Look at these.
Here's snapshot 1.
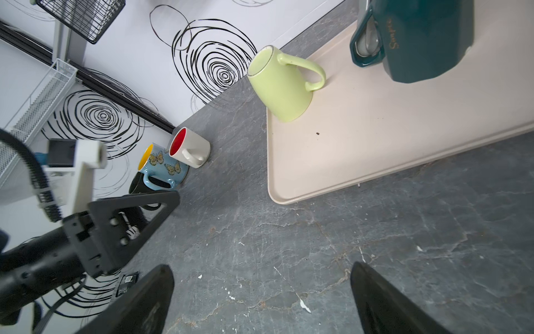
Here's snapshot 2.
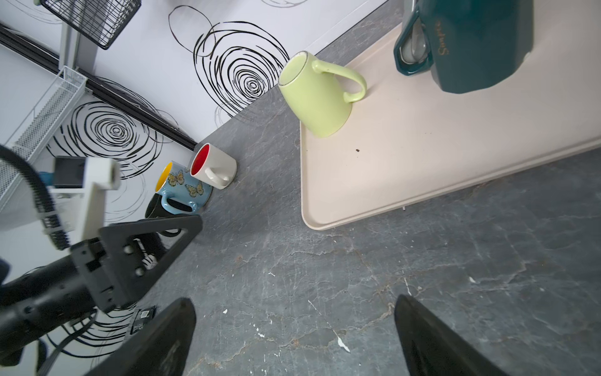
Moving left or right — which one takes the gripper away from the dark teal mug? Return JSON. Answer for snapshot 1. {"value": "left"}
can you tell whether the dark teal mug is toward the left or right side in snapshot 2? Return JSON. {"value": "right"}
